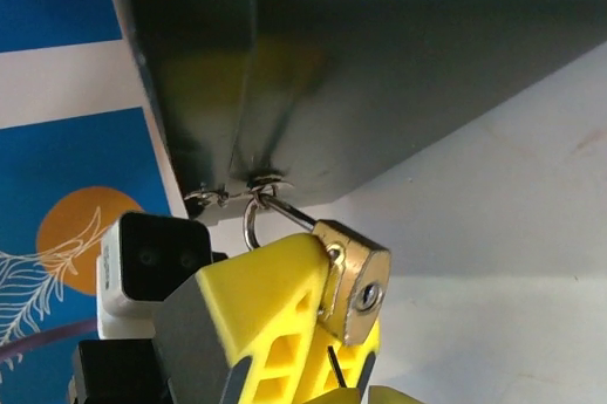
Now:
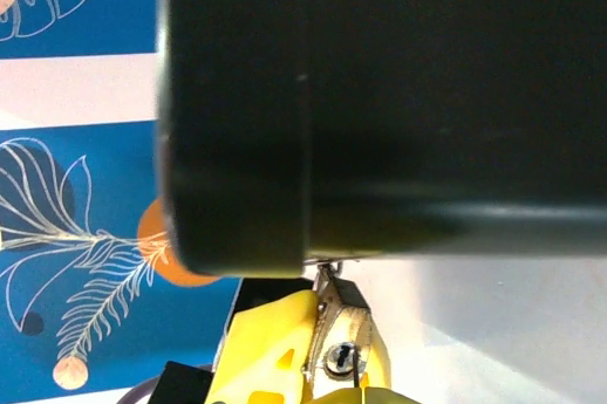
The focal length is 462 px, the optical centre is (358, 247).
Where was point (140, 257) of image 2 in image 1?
[44, 272]
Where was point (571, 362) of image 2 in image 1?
[481, 219]
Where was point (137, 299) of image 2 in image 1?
[48, 317]
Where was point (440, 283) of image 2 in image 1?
[359, 213]
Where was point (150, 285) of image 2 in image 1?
[61, 300]
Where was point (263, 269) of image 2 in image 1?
moved
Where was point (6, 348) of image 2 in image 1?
out of view
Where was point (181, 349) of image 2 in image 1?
hidden
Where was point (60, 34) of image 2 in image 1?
out of view
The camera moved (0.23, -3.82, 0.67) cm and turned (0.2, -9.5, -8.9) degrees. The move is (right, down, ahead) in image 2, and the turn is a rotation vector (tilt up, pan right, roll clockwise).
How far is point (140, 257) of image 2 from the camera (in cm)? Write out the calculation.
In image 1: (44, 272)
Lens distortion: small
Without the rotation = (44, 272) rotated by (-0.2, 9.5, 8.9) degrees = (145, 232)
Disparity in y = 232 - 257 = -25 px
Pixels from centre = 232 - 247 = -15 px
Depth = (focal length * move down - pixels from centre * move ahead) / disparity = (462 * (-3.82) - (-15) * 0.67) / (-25) = (-1764.84 - (-10.05)) / (-25) = -1754.79 / (-25) = 70.2 cm
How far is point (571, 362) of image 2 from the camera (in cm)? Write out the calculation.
In image 1: (481, 219)
Lens distortion: small
Without the rotation = (481, 219) rotated by (-0.2, 9.5, 8.9) degrees = (570, 246)
Disparity in y = 246 - 362 = -116 px
Pixels from centre = 246 - 247 = -1 px
Depth = (focal length * move down - pixels from centre * move ahead) / disparity = (462 * (-3.82) - (-1) * 0.67) / (-116) = (-1764.84 - (-0.67)) / (-116) = -1764.17 / (-116) = 15.2 cm
